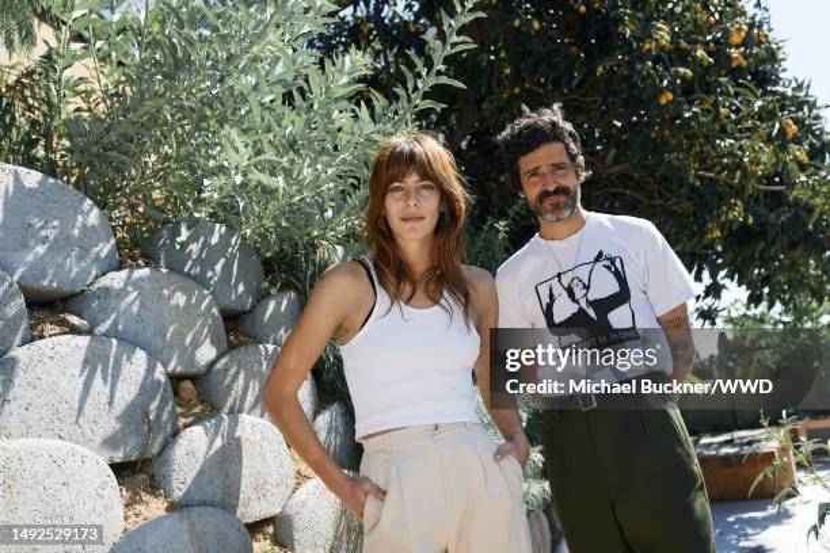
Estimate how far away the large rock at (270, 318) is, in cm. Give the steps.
Endpoints: (290, 290), (257, 341)
Physical size ~ 24.3 cm
Size in the image = sqrt((290 - 257)**2 + (341 - 290)**2) = 61 px
Focal length ~ 960 px
Depth = focal length * physical size / size in the image = 960 * 24.3 / 61 = 382.4 cm
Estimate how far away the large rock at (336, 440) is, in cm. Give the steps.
Endpoints: (332, 403), (354, 471)
Physical size ~ 28.4 cm
Size in the image = sqrt((354 - 332)**2 + (471 - 403)**2) = 71 px
Depth = focal length * physical size / size in the image = 960 * 28.4 / 71 = 384.0 cm
